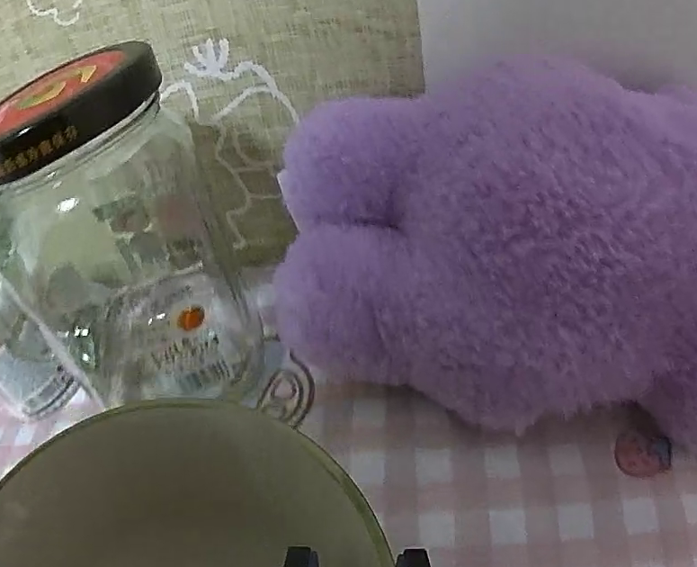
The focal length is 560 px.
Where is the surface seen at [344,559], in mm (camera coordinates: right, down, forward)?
(-1, 60, 110)

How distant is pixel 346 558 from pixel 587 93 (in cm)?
15.7

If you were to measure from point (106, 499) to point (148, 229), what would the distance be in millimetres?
85

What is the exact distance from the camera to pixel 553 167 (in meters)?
0.158

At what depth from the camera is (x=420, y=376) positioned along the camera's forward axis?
0.190m

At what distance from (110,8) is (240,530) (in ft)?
0.716

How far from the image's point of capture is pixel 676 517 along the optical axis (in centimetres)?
15.8

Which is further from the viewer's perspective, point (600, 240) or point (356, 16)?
point (356, 16)

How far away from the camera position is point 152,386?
0.633 ft

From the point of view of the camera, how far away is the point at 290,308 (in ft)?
0.678

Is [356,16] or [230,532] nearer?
[230,532]

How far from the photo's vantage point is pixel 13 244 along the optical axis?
0.159 m

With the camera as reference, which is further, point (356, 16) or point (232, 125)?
point (232, 125)

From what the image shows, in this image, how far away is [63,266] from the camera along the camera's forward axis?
164 mm

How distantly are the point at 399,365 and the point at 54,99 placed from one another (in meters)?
0.143

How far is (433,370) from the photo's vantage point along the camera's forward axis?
0.185 meters

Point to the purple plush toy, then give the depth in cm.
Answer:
(556, 260), 15.8 cm

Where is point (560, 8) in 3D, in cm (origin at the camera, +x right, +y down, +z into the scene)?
(8.1, -11.4, 19.1)
